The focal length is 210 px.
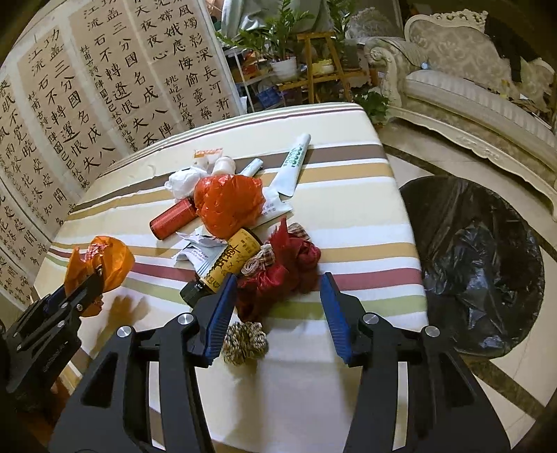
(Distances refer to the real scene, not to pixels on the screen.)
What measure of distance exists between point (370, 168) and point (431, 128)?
1.44 metres

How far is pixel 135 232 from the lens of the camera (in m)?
0.23

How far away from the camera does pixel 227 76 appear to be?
2.862ft

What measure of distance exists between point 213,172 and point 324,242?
0.14m

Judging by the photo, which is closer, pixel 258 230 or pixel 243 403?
pixel 243 403

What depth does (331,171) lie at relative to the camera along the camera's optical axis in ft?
0.68

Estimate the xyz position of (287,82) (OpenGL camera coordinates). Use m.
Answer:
(0.044, 0.803, -1.015)

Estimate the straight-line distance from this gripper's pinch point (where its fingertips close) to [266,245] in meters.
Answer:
0.03

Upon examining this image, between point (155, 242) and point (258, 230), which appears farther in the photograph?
point (155, 242)

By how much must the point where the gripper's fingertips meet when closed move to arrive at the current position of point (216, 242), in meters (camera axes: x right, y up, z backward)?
(-0.046, 0.024, -0.019)

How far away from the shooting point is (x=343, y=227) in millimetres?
161

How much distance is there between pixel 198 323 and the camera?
76mm

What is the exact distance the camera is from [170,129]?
33.72 inches

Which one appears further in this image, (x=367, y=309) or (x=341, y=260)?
(x=341, y=260)

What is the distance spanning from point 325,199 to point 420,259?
22.7cm

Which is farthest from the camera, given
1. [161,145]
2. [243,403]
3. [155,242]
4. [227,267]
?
[161,145]

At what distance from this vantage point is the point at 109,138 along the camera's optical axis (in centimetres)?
67.4

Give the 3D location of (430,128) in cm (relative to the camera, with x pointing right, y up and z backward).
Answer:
(103.9, 66.6, -110.0)

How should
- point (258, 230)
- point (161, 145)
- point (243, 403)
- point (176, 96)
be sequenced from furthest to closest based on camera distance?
point (176, 96)
point (161, 145)
point (258, 230)
point (243, 403)

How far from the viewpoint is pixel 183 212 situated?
0.661 ft

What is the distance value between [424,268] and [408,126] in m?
1.54

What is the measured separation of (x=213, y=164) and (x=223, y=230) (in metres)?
0.13

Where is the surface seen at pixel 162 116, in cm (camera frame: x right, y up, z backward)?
(-54.1, 50.1, -79.7)

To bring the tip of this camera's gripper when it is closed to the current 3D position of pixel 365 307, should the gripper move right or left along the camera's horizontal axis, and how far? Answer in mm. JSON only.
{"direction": "right", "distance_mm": 51}

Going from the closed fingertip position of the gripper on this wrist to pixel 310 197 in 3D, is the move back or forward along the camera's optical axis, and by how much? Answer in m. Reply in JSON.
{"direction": "forward", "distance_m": 0.062}

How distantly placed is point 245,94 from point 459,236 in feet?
4.45

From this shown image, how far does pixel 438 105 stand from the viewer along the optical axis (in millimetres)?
919
